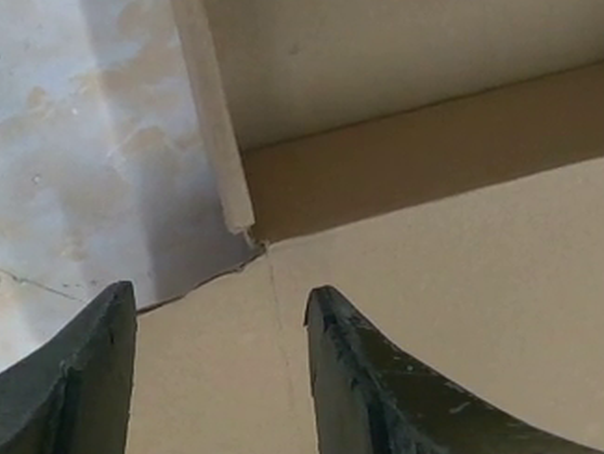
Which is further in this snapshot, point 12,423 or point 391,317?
point 391,317

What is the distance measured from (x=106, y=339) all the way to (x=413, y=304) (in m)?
0.115

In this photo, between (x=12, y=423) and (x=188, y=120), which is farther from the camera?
(x=188, y=120)

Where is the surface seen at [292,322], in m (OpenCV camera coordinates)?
(-0.003, 0.026, 0.203)

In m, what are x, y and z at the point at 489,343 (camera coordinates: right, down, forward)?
(0.056, 0.035, 0.227)

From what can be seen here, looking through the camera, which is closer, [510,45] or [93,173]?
[93,173]

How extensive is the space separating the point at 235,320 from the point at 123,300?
0.064m

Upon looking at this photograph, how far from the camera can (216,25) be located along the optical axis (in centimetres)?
22.0

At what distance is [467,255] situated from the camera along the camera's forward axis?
0.674 feet

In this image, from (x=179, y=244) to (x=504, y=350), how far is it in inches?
4.28

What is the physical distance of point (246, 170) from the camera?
22.5 centimetres

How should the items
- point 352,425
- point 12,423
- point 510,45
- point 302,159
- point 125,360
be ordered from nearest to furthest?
1. point 12,423
2. point 352,425
3. point 125,360
4. point 302,159
5. point 510,45

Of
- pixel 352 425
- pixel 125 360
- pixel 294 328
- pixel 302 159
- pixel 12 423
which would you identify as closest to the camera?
pixel 12 423

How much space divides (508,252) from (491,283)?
11 millimetres

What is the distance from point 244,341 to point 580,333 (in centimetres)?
10.7

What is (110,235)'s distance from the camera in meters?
0.236

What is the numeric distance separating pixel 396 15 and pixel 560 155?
69mm

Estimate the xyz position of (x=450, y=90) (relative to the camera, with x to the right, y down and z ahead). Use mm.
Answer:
(49, -46, 247)

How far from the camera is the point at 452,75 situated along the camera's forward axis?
24.5cm

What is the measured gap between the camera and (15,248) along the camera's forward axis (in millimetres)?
229

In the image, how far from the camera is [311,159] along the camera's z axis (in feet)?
0.736

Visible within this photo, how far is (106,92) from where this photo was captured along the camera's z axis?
21.9 cm

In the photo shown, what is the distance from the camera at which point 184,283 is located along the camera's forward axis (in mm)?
248
